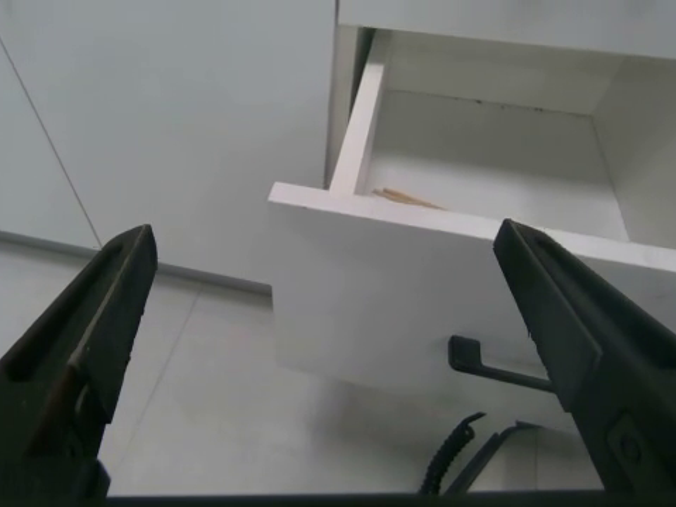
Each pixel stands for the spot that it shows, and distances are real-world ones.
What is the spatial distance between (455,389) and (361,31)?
0.342m

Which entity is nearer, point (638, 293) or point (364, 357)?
point (638, 293)

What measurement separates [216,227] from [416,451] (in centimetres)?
45.9

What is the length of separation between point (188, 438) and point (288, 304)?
47.7 cm

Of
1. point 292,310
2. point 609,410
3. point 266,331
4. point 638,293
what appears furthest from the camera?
point 266,331

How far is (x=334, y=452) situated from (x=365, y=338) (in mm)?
420

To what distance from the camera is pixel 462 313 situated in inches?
12.87

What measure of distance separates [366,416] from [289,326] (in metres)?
0.440

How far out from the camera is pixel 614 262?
273 mm

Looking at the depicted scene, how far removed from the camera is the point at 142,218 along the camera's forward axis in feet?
2.337

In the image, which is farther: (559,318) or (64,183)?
(64,183)

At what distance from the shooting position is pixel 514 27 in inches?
16.68

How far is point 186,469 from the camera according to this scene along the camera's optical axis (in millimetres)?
676

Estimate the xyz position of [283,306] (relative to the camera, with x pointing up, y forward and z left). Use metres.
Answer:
(-0.040, 0.357, 0.043)

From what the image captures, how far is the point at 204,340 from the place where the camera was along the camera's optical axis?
82.3 centimetres

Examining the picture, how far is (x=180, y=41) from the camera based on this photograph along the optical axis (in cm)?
47.8

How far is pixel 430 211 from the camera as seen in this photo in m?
0.285

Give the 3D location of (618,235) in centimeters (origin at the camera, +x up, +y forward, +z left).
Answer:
(1.9, 54.8, -30.6)

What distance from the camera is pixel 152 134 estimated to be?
1.893 feet

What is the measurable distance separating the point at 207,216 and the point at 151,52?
9.80 inches

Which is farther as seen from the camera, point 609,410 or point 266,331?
point 266,331

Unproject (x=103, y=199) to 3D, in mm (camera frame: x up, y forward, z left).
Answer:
(84, 690, 361)

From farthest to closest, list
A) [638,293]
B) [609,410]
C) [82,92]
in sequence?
[82,92], [638,293], [609,410]
